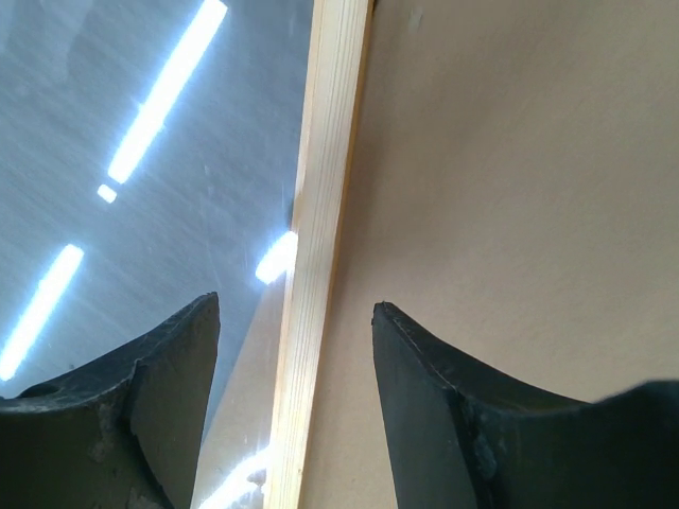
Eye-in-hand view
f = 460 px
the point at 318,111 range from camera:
17.2 centimetres.
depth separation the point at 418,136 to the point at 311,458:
6.1 centimetres.
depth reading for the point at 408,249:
19.9 centimetres.
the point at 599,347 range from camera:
20.4 centimetres.
